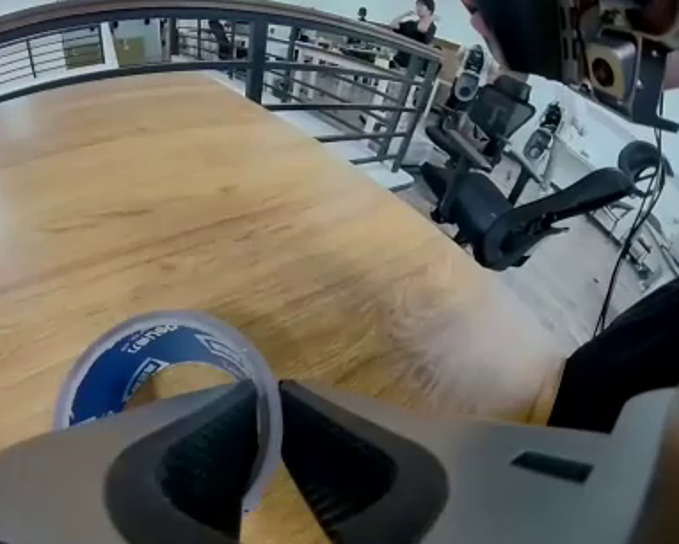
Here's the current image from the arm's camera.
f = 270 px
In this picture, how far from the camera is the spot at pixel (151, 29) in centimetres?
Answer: Approximately 324.7 centimeters.
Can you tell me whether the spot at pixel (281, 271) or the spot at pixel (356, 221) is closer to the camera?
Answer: The spot at pixel (281, 271).
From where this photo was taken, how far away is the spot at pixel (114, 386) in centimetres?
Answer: Approximately 9.9 centimeters.
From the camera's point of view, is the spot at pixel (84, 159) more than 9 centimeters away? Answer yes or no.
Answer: Yes.
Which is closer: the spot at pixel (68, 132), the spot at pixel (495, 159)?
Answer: The spot at pixel (68, 132).
